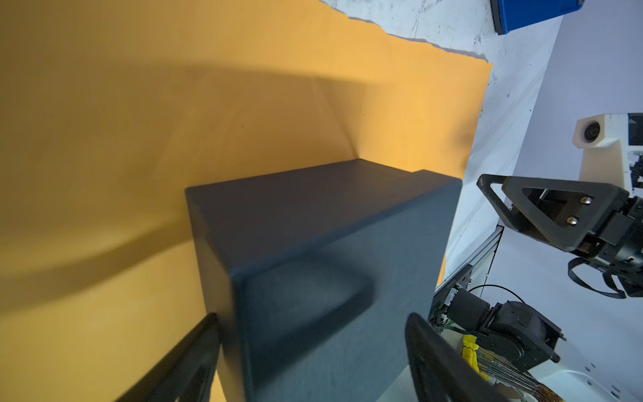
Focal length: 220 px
Using depth, how far is the spot at [68, 283] from the spot at [155, 213]? Tell me briefly.

The distance is about 40 millimetres.

depth from camera for the spot at [155, 213]
Tell me briefly.

It's about 106 millimetres away.

I want to know how far the spot at [253, 111] is from the camera. Tell me briefly.

The depth is 120 millimetres.

Depth estimate for the spot at [215, 158], please. Tell me briefly.

Maybe 115 millimetres.

I need the actual distance from the spot at [215, 158] to the spot at [463, 354], not the on-screen one. Tell me briefly.

They're about 488 millimetres apart.

What margin of depth does the spot at [521, 317] have over the spot at [68, 283]? Tell me briefly.

I'd say 278 millimetres.

